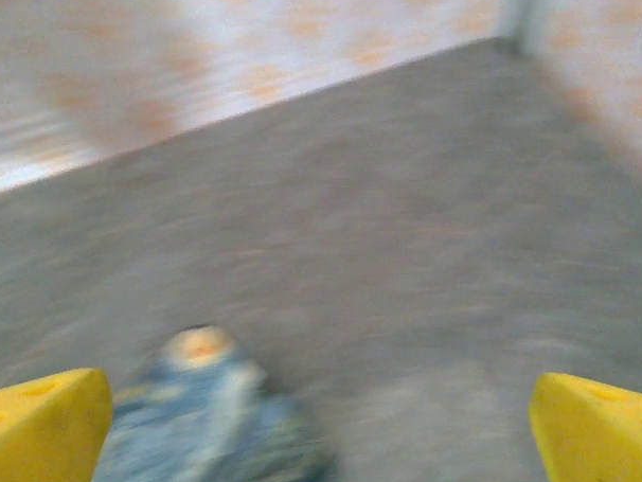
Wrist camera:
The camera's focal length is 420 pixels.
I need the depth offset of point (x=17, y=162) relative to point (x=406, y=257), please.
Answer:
12.9 cm.
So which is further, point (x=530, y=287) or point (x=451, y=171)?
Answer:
Point (x=451, y=171).
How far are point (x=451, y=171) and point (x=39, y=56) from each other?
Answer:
45.1 cm.
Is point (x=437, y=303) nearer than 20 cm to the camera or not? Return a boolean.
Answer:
False
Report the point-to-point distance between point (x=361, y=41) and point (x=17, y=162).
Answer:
46.0 cm.
